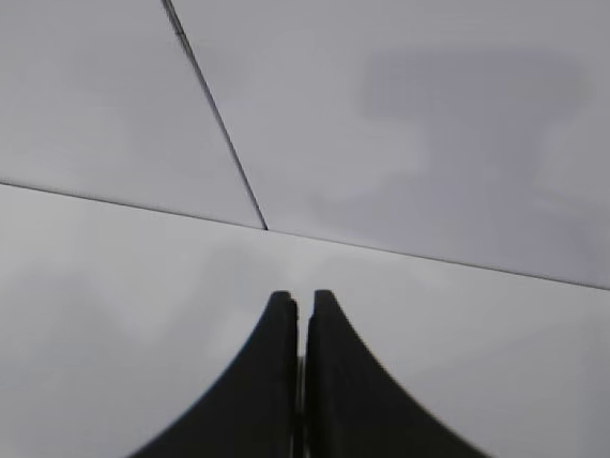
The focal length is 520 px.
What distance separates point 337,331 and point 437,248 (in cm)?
25.9

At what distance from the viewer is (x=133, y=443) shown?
1.060 feet

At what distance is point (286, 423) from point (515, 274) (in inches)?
11.94

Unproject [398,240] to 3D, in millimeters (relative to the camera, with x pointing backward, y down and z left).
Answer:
(-349, 7, -62)

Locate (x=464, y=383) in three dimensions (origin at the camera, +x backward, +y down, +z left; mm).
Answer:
(-309, 90, -93)

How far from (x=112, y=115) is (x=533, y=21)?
0.245 m

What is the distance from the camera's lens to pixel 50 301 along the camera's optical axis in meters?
0.392

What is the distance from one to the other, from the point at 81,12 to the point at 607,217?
0.926 feet

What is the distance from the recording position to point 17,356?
37.1 centimetres

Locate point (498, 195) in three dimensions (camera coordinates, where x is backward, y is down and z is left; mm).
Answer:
(-279, -18, -102)

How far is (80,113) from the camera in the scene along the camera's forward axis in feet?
1.109

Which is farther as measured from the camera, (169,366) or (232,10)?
(169,366)

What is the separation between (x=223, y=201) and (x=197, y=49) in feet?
0.459

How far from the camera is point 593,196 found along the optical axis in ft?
0.845

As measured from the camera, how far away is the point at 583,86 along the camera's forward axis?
0.205 metres

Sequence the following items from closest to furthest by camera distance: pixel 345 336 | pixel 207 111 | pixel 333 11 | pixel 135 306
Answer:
pixel 345 336 < pixel 333 11 < pixel 207 111 < pixel 135 306

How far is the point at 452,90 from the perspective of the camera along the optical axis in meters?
0.228

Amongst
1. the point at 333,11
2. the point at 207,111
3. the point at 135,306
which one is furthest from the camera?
the point at 135,306

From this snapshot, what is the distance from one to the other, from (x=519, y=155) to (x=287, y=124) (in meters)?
0.118

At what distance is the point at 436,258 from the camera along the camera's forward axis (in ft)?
1.159

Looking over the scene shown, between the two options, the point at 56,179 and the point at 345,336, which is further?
the point at 56,179

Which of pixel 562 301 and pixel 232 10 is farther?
pixel 562 301

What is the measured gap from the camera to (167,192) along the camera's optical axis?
0.393 m
